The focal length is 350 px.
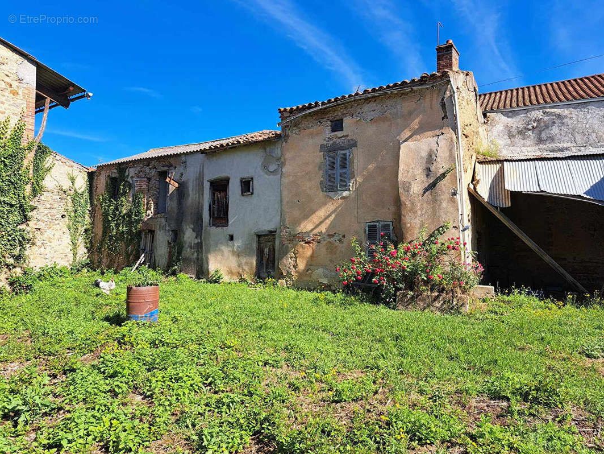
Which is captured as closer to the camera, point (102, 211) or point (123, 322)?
point (123, 322)

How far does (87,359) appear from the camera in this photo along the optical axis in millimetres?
5751

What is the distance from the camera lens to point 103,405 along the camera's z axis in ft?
14.1

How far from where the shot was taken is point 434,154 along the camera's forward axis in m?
9.71

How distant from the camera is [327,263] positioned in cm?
1148

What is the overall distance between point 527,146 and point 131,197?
685 inches

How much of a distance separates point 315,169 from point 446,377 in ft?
27.5

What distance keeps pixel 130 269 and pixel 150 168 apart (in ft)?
15.7

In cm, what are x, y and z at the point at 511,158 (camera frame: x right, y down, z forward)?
(650, -213, 1101)

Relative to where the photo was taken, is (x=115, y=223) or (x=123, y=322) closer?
(x=123, y=322)

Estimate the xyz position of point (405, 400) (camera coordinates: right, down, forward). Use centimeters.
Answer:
(124, 208, 424)

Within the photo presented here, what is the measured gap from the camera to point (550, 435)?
11.6 ft

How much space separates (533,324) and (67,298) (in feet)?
38.0

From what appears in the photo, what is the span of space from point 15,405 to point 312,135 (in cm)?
1031

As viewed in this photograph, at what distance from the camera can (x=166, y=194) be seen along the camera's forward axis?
1638cm

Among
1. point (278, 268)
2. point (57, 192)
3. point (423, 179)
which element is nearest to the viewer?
point (423, 179)

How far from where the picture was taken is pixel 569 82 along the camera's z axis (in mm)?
15549

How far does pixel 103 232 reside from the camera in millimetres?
16820

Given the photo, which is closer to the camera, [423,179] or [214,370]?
[214,370]

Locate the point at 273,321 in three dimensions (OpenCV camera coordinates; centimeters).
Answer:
(-61, 202, 754)

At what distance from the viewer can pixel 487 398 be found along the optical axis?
4.35 meters

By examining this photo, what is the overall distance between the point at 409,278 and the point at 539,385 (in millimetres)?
4706

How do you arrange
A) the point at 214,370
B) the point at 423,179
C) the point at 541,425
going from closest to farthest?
the point at 541,425 < the point at 214,370 < the point at 423,179
